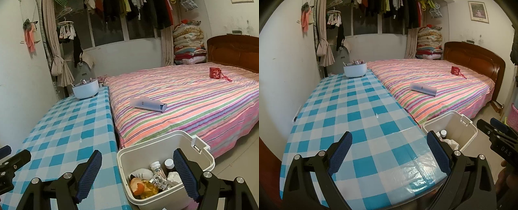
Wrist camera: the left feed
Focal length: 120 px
Of the cream plastic bin located at (x=157, y=198) and the small red pouch located at (x=215, y=73), the shallower in depth is the cream plastic bin.
Measured from the camera, the farther of the orange peel located at (x=137, y=186) and the bed located at (x=197, y=95) is the bed.
The distance of the cream plastic bin located at (x=157, y=198) from the pale grey flat box located at (x=150, y=105) is about 14.8 inches.
From where the picture was taken, the pale grey flat box located at (x=150, y=105) is about 20.2 inches away.
Relative to the camera, pixel (x=164, y=37) sits at a depth of 103.7 inches.
